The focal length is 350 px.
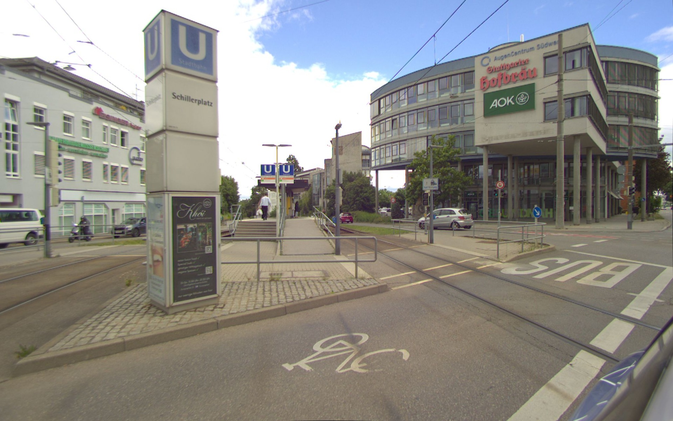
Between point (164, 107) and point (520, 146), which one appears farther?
point (520, 146)

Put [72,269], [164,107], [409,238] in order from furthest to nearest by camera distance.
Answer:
1. [409,238]
2. [72,269]
3. [164,107]

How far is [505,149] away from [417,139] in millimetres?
11476

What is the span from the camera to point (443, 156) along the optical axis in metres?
35.1

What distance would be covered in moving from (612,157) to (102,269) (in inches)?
2040

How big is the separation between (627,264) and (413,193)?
94.8 ft

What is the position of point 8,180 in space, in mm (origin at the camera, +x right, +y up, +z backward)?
(-20735, 1624, -22312)

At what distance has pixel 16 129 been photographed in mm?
23071

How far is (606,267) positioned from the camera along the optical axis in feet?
27.8

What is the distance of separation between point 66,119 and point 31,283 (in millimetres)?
26086

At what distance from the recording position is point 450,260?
1004 centimetres

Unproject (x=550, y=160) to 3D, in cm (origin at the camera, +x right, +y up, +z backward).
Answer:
(2568, 515, -4089)

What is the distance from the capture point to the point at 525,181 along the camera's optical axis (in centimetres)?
4011

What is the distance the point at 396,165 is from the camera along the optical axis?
157ft

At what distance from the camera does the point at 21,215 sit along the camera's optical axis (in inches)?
703

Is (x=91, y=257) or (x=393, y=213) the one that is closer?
(x=91, y=257)

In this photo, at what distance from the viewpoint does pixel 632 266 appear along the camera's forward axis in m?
8.56

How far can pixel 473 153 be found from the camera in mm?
39648

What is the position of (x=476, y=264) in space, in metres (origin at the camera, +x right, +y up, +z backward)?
(3.81, -1.46, -9.15)

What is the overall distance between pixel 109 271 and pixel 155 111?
537 cm

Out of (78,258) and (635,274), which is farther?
(78,258)

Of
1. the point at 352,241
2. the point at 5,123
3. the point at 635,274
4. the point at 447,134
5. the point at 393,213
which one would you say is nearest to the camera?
the point at 635,274

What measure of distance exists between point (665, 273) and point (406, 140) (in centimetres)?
3941
